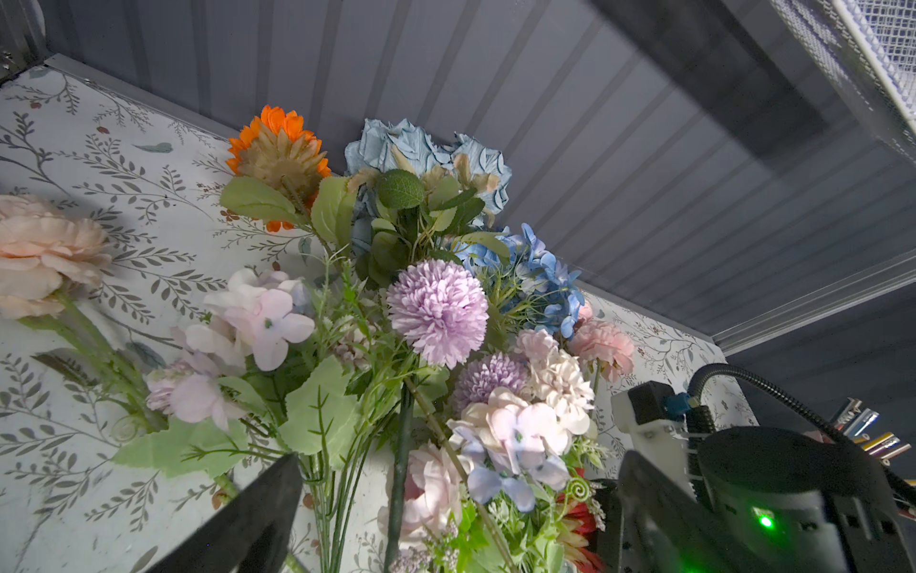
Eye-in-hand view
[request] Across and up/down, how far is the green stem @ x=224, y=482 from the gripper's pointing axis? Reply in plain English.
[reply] Move 15.5 cm left and 11.8 cm down.
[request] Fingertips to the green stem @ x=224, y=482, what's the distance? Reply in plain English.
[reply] Something like 21.0 cm.
